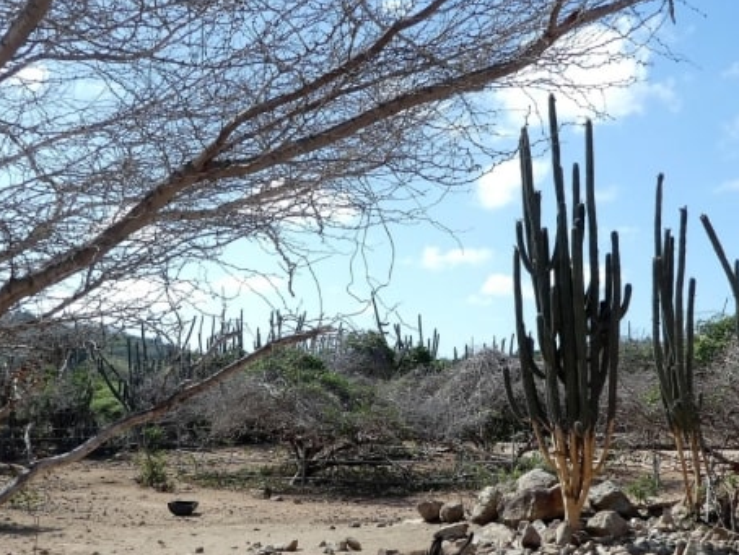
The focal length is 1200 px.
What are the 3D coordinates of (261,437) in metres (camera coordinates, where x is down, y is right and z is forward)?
(4.23, -2.86, 31.57)

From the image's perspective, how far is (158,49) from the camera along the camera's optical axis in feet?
18.1

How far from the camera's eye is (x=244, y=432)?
98.6 feet

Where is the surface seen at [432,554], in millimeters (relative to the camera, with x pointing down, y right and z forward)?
(1801, 408, 7644)

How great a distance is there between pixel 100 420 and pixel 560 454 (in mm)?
20761

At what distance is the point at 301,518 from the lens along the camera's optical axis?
2098 centimetres

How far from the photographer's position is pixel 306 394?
27.3 meters

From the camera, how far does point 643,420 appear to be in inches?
887

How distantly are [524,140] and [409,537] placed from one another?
251 inches

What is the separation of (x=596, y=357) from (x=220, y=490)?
11546mm

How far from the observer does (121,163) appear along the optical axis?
5502 mm

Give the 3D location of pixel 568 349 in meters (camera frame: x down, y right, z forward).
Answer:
(0.98, 2.73, 16.26)

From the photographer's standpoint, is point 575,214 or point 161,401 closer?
point 161,401

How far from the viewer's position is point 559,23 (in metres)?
5.47

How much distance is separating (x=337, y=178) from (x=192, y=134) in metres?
0.71

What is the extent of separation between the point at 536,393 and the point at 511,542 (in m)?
2.35

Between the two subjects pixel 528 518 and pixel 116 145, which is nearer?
pixel 116 145

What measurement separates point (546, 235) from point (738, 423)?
6.62 metres

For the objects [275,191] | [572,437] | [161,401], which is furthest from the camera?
[572,437]

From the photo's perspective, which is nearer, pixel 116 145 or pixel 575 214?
pixel 116 145

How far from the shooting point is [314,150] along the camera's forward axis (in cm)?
580

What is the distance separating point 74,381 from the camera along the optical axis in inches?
525

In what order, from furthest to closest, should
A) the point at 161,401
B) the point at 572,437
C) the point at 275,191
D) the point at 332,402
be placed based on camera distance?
the point at 332,402 > the point at 572,437 > the point at 161,401 > the point at 275,191
